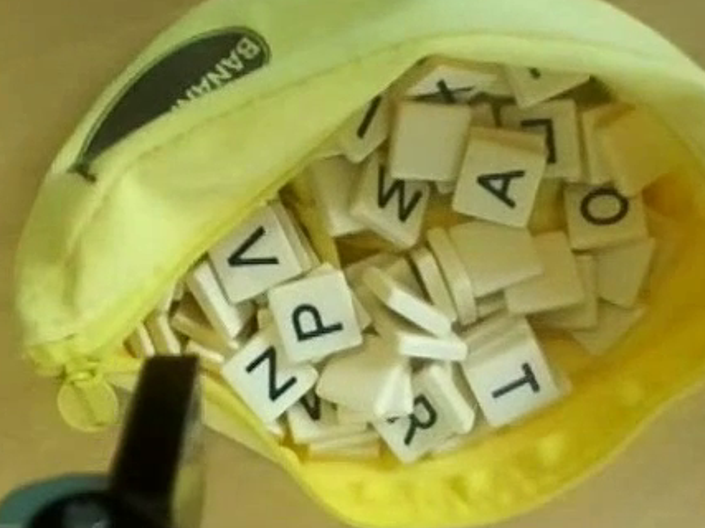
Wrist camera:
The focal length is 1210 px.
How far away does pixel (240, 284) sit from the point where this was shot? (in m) 0.288 metres
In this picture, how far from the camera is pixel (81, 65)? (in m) 0.293 metres
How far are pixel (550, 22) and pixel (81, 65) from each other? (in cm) 11.5 centimetres
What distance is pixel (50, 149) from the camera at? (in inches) 11.7 inches
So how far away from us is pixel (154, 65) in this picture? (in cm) 27.5 centimetres
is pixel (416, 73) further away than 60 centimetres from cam Nope
